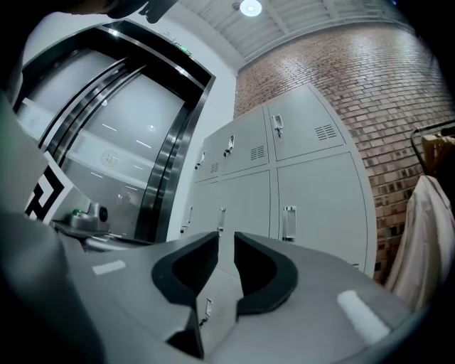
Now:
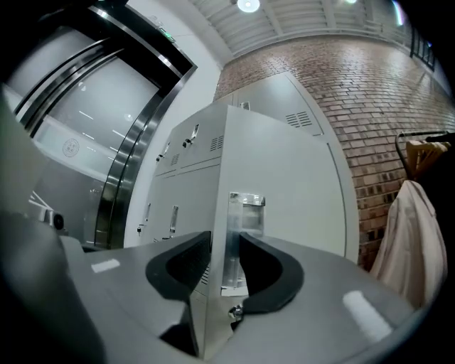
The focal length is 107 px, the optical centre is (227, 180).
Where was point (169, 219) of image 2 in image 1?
[216, 220]
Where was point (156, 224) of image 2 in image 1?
[199, 225]
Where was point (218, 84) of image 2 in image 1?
[236, 91]
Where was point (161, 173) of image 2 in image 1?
[201, 180]
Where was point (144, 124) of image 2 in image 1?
[176, 137]
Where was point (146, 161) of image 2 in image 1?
[184, 169]
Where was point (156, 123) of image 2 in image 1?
[189, 136]
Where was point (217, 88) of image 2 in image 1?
[236, 95]
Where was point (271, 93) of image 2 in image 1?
[298, 106]
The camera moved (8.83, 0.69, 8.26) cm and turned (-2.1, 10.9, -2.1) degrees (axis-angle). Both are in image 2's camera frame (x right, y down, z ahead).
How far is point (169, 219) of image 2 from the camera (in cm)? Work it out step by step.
Same point in image 1: (216, 220)
Lens distortion: too large to triangulate
Depth ≈ 40.3 cm
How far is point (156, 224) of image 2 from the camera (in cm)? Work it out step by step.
Same point in image 1: (199, 225)
Lens distortion: too large to triangulate
Depth ≈ 44.6 cm
